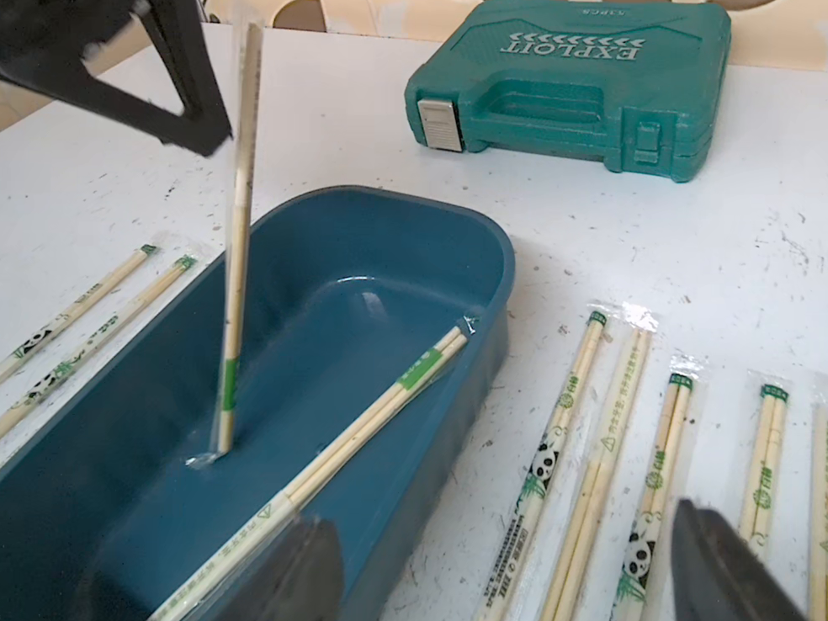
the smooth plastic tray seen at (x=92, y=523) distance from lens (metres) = 0.271
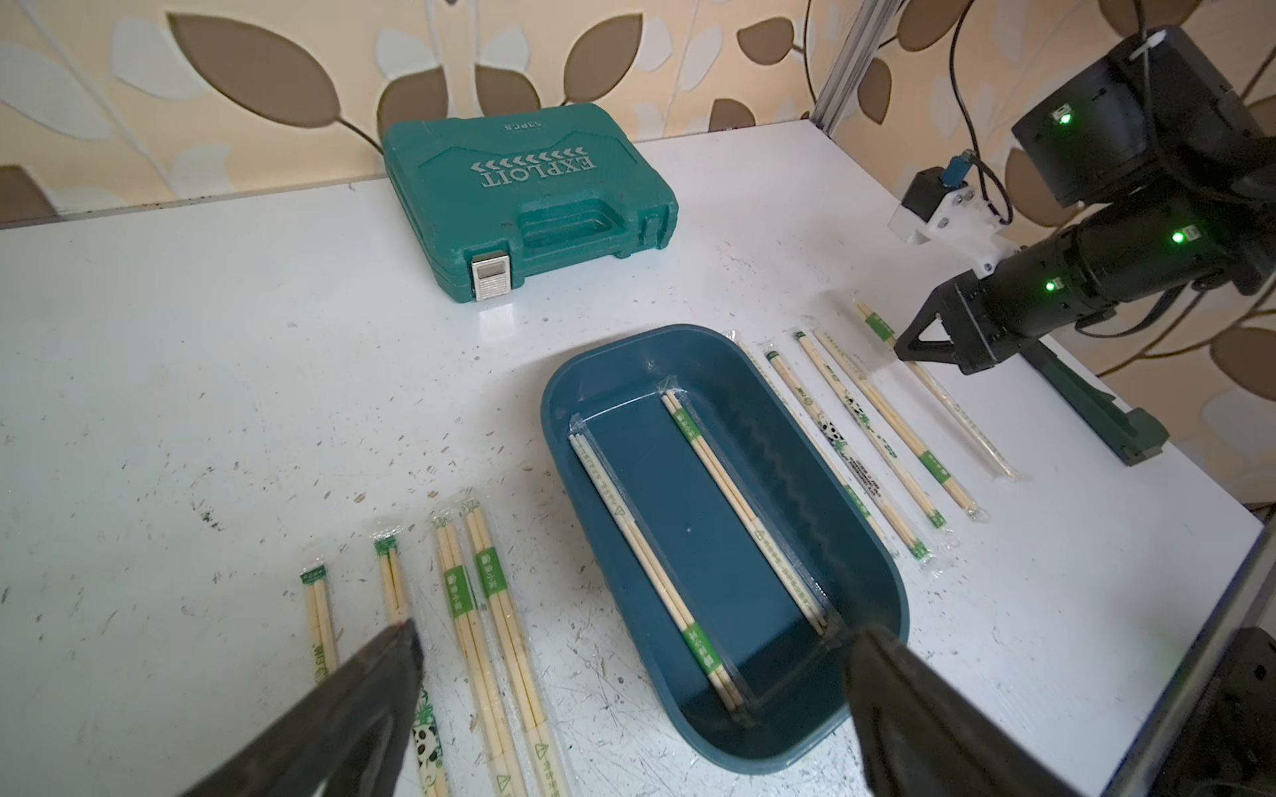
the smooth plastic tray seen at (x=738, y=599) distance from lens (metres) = 0.305
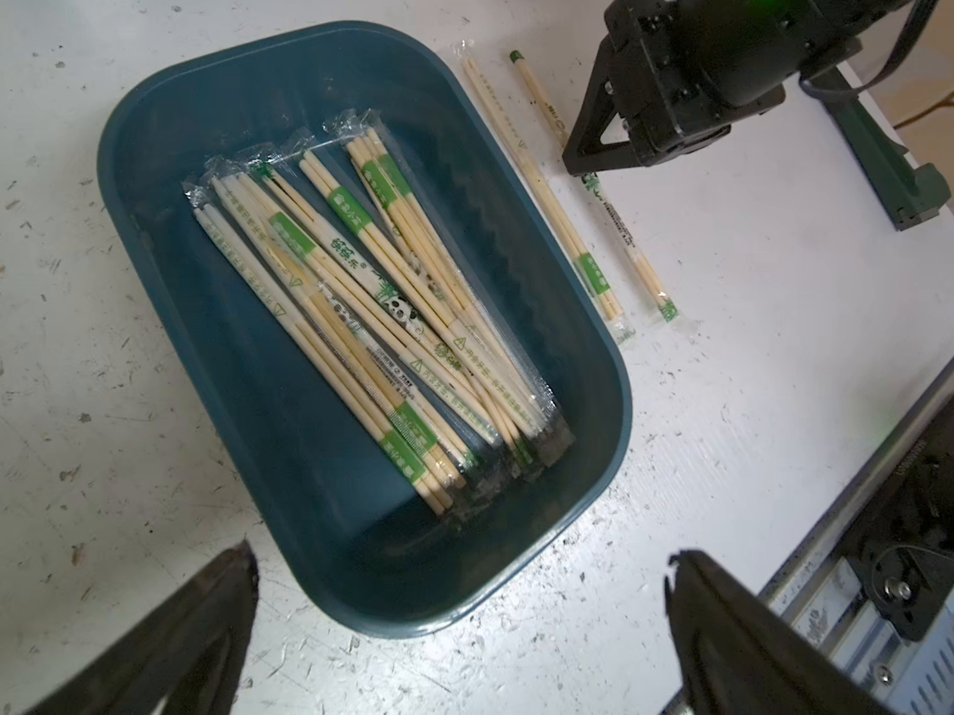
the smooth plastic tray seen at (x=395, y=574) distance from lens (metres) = 0.203
